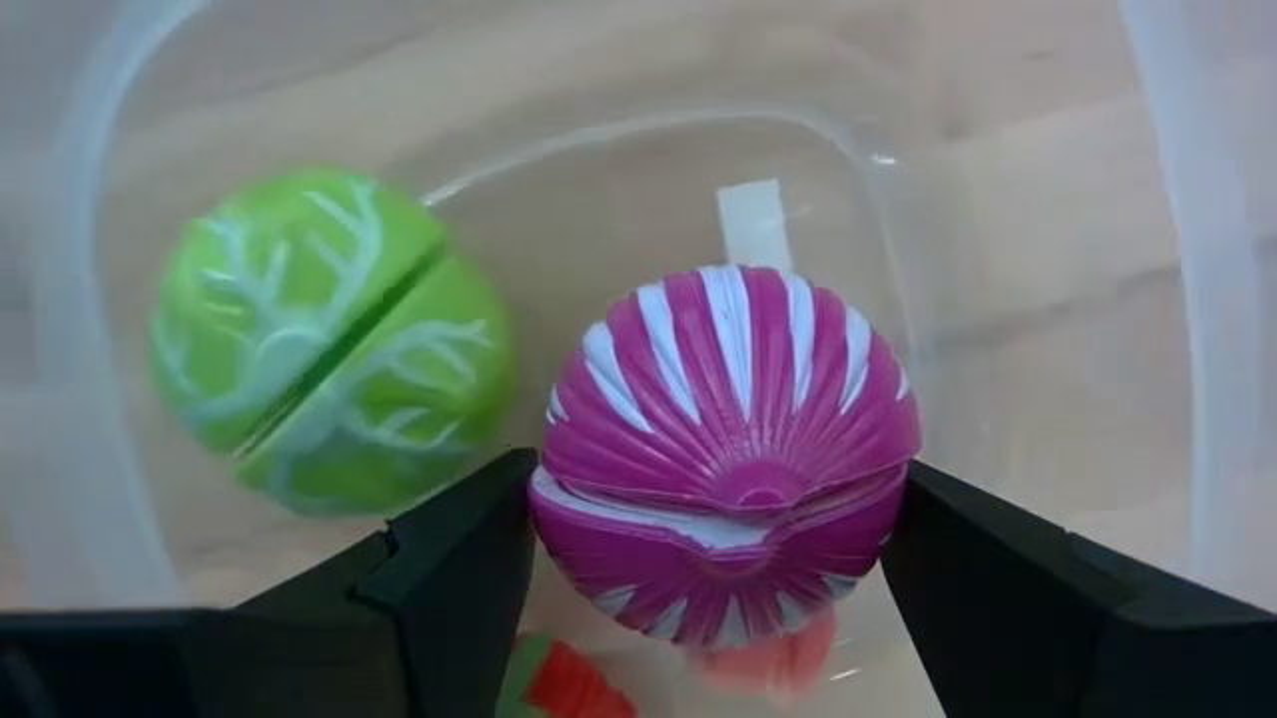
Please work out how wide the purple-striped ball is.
around 48 mm

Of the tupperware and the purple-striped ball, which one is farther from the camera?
the tupperware

